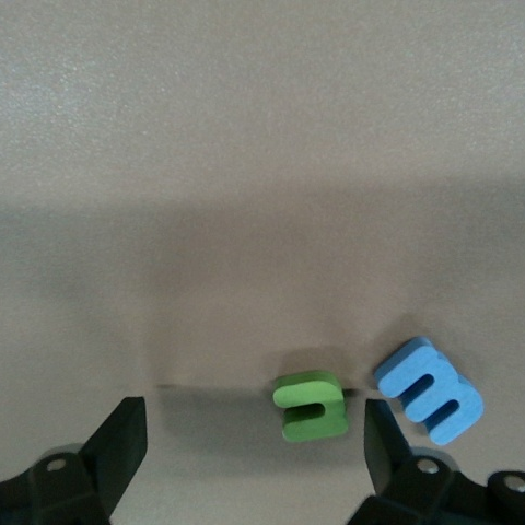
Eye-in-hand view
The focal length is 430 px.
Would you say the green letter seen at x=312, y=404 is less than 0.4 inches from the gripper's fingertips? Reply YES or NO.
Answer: NO
